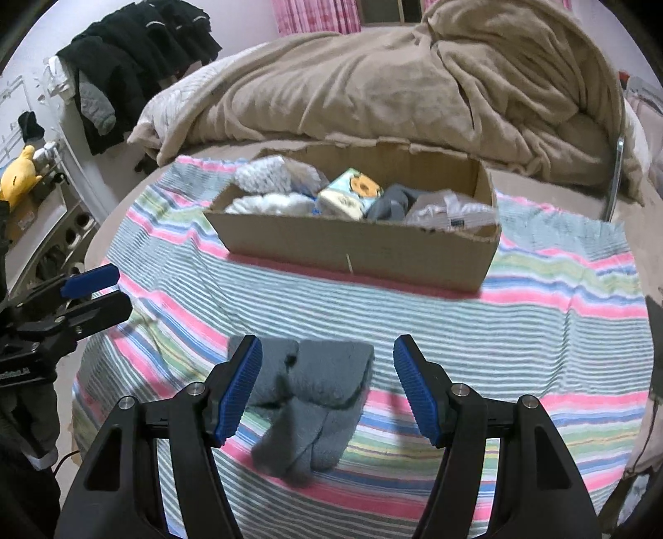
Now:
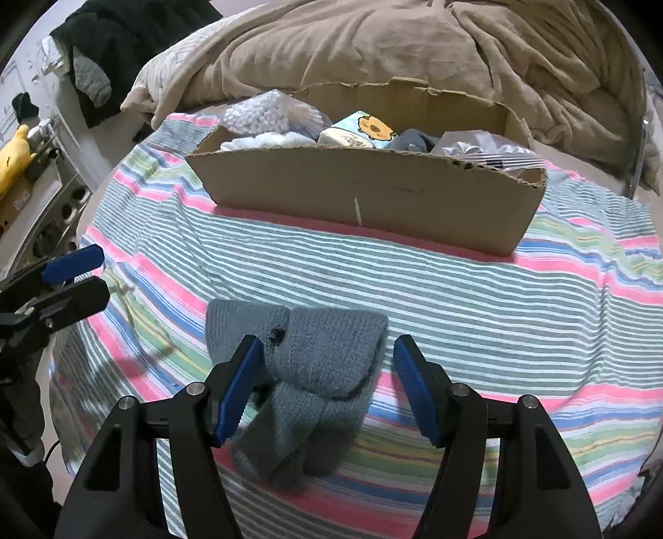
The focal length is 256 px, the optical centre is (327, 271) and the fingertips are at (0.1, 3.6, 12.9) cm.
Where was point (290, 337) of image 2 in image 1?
[299, 361]
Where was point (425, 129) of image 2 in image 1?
[408, 183]
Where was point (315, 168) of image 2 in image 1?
[314, 232]
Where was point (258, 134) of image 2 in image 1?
[265, 193]
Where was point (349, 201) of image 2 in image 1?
[342, 255]
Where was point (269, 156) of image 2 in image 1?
[278, 221]
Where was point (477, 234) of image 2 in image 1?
[445, 278]
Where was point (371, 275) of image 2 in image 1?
[360, 314]
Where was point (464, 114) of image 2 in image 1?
[441, 168]
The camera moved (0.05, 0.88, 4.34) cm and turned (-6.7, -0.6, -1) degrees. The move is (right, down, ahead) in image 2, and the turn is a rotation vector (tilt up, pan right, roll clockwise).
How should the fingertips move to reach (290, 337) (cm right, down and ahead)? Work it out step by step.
In image 1: (299, 361)
Lens distortion: small
Corrected for the turn = (299, 361) rotated by (6.7, 0.6, 1) degrees = (301, 328)
Parallax in x = 301 - 290 = 11 px
Pixels from centre = 301 - 327 = -26 px
Depth = (focal length × move right - pixels from centre × move ahead) / parallax = (256 × 0.05 - (-26) × 4.34) / 11 = (12.8 - (-112.84)) / 11 = 125.64 / 11 = 11.4 cm
Right of the camera = (x - centre x) × depth / focal length = (290 - 327) × 11.4 / 256 = -1.6 cm
Down from the camera = (y - centre y) × depth / focal length = (337 - 271) × 11.4 / 256 = 2.9 cm
Offset = (right, down, depth) - fingertips = (-1.6, 2.9, 11.4) - (0.1, 3.6, 12.9) = (-1.7, -0.7, -1.5) cm
Between the fingers? yes
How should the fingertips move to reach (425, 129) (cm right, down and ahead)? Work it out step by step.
In image 1: (408, 183)
Lens distortion: too large to triangulate
Depth ≈ 19.6 cm
Right of the camera ≈ 9.0 cm
Down from the camera ≈ -13.1 cm
Offset = (right, down, depth) - fingertips = (9.0, -13.1, 19.6) - (0.1, 3.6, 12.9) = (8.9, -16.7, 6.7) cm
Between the fingers? no
